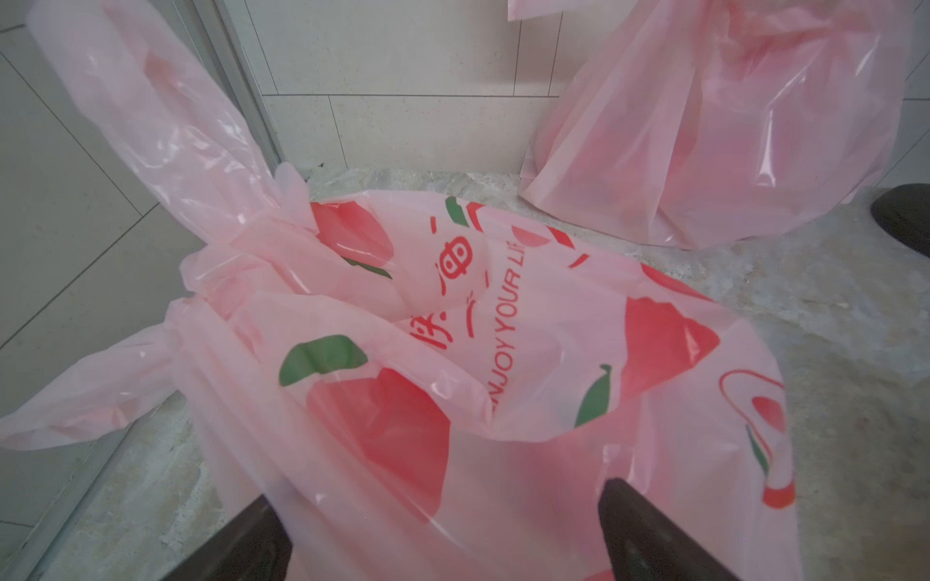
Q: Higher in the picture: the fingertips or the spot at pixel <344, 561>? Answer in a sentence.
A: In the picture, the fingertips appear higher than the spot at pixel <344, 561>.
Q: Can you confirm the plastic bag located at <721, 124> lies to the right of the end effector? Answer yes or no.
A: yes
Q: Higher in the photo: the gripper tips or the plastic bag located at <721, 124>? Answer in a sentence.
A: In the photo, the plastic bag located at <721, 124> appears higher than the gripper tips.
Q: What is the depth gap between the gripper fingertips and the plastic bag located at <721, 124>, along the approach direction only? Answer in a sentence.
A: The approach-axis offset between the TCP and the plastic bag located at <721, 124> is 17.6 cm.
